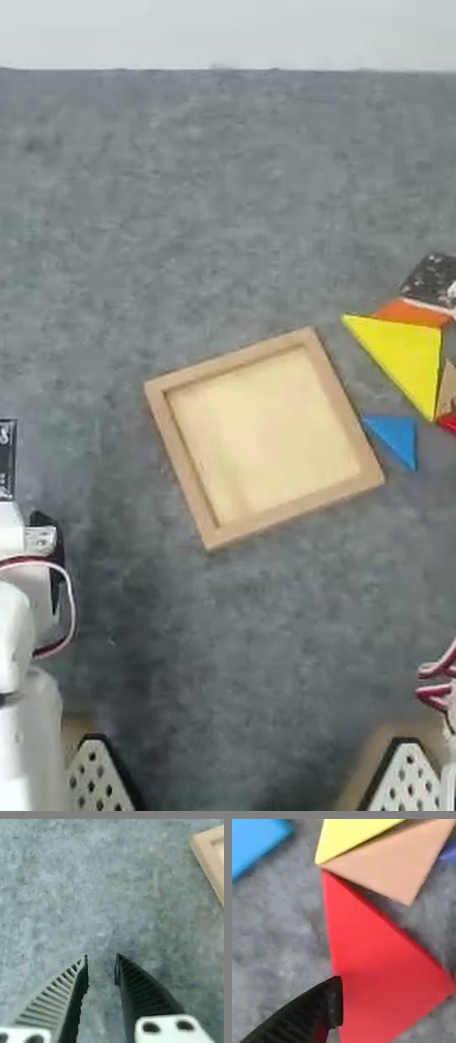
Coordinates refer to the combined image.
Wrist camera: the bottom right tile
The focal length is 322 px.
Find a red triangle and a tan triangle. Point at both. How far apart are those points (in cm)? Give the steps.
Red triangle: at (380, 977), depth ≈ 14.3 cm
Tan triangle: at (398, 861), depth ≈ 12.0 cm
Gap across the image ≈ 4.7 cm
Depth gap = 14.3 - 12.0 = 2.3 cm
Distance = sqrt(gap across the image^2 + depth gap^2) = sqrt(4.7^2 + 2.3^2) = 5.2 cm
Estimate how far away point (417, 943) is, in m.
0.141
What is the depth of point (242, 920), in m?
0.135
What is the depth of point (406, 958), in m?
0.139
